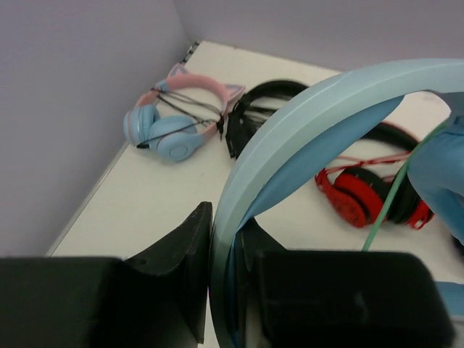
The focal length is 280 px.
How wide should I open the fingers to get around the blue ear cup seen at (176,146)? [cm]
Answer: 8.0cm
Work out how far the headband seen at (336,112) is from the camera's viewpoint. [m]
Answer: 0.087m
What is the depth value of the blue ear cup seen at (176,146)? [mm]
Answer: 477mm
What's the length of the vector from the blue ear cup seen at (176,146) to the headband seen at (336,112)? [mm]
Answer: 412mm
